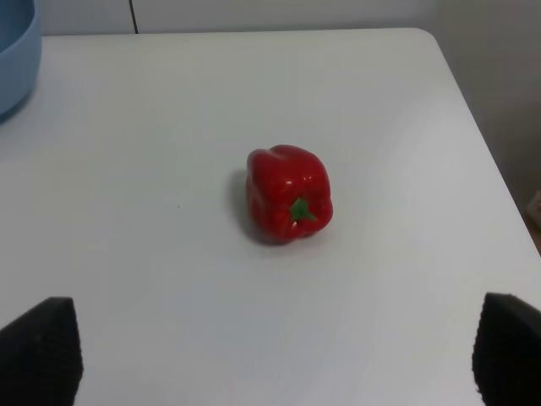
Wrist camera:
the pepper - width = 0.07 m
